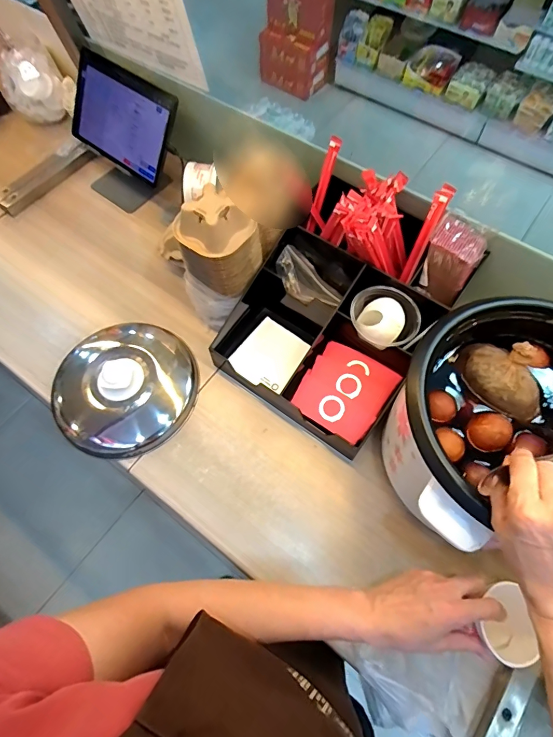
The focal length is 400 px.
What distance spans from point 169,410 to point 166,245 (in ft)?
1.019

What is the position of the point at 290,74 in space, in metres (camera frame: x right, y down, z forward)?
(0.080, -1.649, 2.269)

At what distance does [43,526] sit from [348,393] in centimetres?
135.1

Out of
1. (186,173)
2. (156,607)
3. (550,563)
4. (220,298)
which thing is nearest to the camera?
(550,563)

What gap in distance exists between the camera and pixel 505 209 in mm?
2078

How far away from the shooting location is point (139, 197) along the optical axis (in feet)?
2.840

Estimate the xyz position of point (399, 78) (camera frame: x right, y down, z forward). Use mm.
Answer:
(660, -1558, 2166)

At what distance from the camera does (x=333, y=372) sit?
0.635 meters

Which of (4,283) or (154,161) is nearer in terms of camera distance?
(154,161)

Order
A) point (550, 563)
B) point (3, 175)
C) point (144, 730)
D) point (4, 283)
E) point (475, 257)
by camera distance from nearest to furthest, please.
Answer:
point (144, 730)
point (550, 563)
point (475, 257)
point (4, 283)
point (3, 175)

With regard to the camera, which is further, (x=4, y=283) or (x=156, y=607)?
(x=4, y=283)

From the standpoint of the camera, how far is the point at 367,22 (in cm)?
212.8

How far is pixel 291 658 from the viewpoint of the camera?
393 millimetres

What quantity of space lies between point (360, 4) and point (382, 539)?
2.618m

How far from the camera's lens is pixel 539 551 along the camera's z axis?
1.011 feet

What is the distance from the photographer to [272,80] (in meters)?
2.366

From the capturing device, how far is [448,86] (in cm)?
208.1

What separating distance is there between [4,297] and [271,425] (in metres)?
0.743

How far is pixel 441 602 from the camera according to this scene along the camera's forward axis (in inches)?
16.25

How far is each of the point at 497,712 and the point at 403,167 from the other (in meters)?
2.498

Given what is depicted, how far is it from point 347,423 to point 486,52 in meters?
2.226

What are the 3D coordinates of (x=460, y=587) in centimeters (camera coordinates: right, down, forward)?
(19.3, 22.9, 42.3)

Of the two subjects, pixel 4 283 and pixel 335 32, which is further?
pixel 335 32
